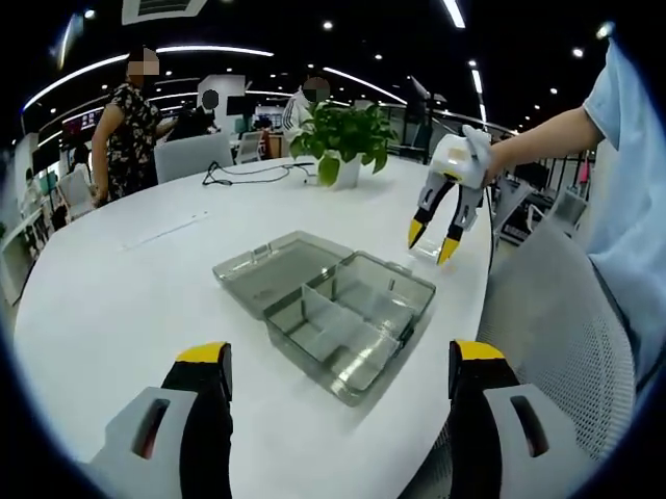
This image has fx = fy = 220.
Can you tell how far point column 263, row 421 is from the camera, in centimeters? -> 13 cm
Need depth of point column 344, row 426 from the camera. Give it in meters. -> 0.14 m
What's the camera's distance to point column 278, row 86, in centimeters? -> 415 cm
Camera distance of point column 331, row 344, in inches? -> 8 in
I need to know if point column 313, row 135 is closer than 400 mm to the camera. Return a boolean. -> false
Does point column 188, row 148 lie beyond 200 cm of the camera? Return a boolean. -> false
